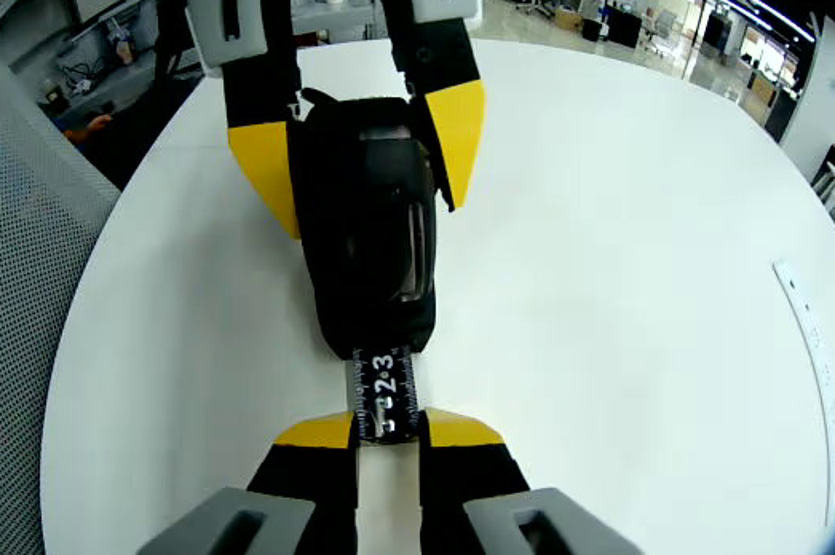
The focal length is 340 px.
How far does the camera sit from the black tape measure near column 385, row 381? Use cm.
The black tape measure near column 385, row 381 sits about 11.9 cm away.

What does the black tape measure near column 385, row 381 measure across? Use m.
roughly 0.022 m

